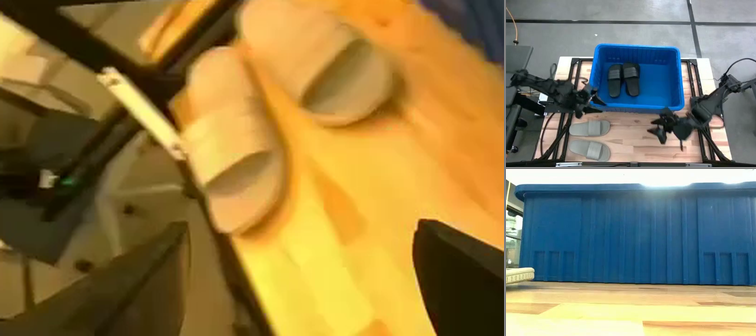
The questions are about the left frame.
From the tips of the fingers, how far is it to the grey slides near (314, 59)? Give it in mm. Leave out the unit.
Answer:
388
